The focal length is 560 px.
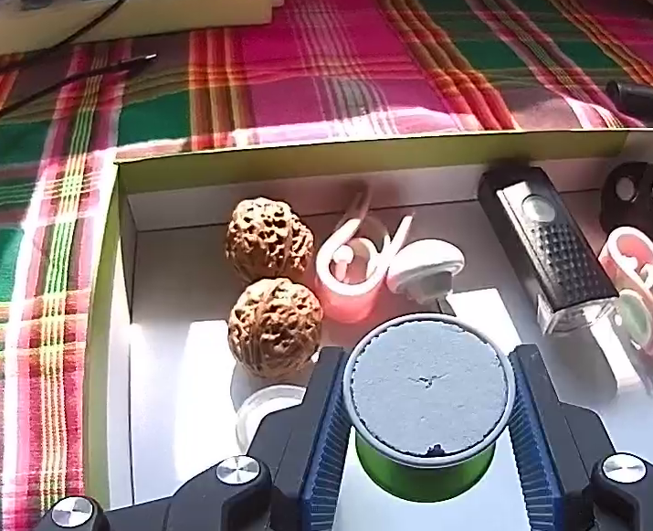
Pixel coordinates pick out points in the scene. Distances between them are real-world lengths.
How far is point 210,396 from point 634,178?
7.20 inches

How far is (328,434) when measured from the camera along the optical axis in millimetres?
96

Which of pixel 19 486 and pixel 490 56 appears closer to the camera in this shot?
pixel 19 486

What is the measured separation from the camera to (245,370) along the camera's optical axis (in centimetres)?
17.4

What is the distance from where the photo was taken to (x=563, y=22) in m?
0.354

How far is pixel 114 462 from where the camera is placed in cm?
13.8

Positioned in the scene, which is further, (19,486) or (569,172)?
(569,172)

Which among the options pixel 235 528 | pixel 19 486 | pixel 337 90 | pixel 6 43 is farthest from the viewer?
pixel 6 43

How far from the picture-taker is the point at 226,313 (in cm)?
18.7

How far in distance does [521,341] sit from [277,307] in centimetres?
8.4

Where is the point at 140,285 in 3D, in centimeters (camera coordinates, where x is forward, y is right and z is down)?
(19.2, -6.6, 0.8)

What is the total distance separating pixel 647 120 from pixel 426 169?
0.549 feet

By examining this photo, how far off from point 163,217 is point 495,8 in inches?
11.46

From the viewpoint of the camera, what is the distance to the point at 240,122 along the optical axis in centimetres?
25.5

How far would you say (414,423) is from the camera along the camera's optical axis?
0.103 meters

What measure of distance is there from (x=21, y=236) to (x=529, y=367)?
0.653 feet

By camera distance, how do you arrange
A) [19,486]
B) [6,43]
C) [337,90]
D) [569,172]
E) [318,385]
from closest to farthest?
[318,385] → [19,486] → [569,172] → [337,90] → [6,43]

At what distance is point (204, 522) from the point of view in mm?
74

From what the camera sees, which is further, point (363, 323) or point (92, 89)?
point (92, 89)

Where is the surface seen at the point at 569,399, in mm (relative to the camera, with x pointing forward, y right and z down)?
(168, 78, 46)

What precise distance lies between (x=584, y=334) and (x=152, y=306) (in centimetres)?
15.1

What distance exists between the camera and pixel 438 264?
0.571 ft

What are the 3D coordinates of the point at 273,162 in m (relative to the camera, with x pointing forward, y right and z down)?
(0.192, -0.019, -0.035)
